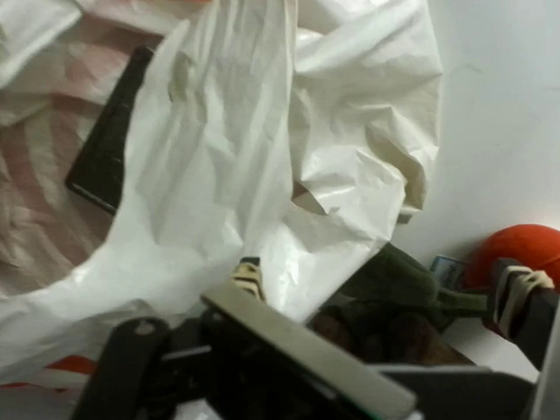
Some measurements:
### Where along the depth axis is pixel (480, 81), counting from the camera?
10.5in

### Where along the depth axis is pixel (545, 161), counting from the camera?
10.9in

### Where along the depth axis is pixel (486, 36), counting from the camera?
10.0in

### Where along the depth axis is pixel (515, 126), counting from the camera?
10.7in

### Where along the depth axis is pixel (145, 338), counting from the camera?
4.0in

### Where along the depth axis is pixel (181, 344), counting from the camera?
4.3in

